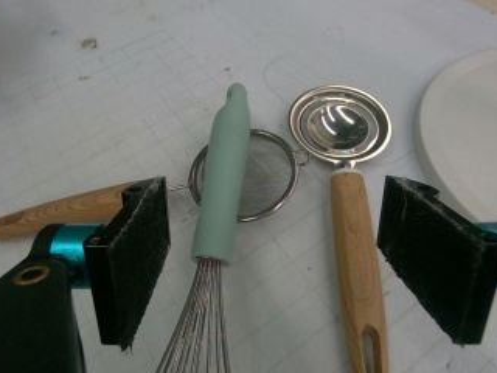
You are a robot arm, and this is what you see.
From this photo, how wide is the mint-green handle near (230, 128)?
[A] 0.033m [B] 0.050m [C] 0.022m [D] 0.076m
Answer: C
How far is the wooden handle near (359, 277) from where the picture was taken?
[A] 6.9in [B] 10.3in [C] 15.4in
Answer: A
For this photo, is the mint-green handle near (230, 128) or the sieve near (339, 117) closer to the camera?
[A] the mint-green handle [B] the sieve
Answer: A
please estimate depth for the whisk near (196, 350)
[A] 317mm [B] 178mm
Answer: B
